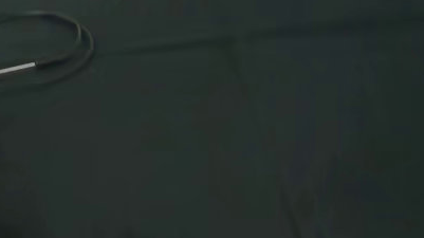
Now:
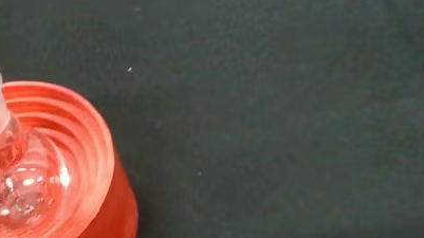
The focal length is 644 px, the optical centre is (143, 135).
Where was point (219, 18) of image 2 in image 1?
[187, 228]
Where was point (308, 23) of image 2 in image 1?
out of view
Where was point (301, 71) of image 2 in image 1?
out of view
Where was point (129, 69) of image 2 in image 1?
out of view
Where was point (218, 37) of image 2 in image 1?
out of view
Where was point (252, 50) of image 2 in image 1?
out of view
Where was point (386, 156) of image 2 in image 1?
out of view
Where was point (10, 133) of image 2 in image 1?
out of view
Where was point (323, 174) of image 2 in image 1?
out of view
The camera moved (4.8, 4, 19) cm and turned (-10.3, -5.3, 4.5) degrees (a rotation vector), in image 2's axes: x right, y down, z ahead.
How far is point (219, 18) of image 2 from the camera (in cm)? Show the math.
Match in image 1: (187, 228)
Lens distortion: small
With the camera's turn undone = (187, 228) rotated by (10.3, 5.3, -4.5) degrees = (249, 106)
Shift in y = 106 - 18 = 88 px
Pixels from centre = 106 - 135 = -29 px
Depth = (focal length · move down - pixels from centre · move ahead) / shift = (644 · 4 - (-29) · 19) / 88 = (2576 - (-551)) / 88 = 3127 / 88 = 35.5 cm
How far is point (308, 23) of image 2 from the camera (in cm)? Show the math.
Match in image 1: out of view, so can't triangulate
Depth ≈ 34.3 cm
